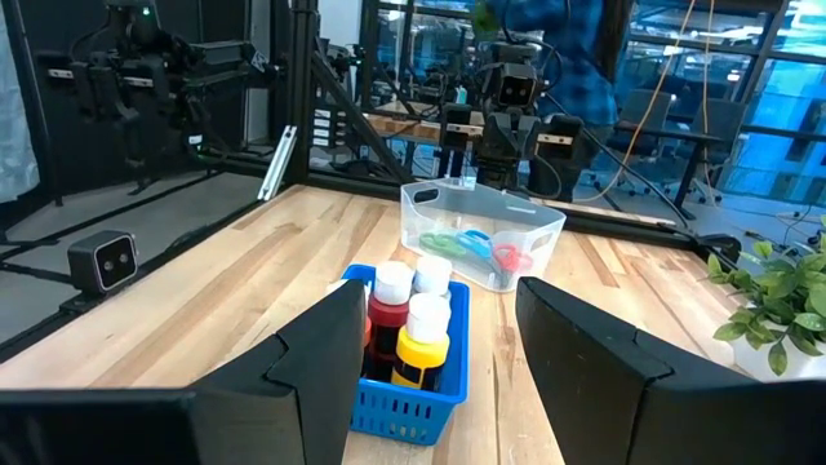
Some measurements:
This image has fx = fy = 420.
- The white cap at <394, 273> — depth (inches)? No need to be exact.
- Approximately 12 inches
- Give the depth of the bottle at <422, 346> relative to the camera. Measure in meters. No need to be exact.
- Approximately 0.26 meters
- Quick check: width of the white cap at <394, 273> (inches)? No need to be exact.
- Approximately 1 inch
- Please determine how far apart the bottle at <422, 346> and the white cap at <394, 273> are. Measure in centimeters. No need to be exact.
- Approximately 6 centimeters
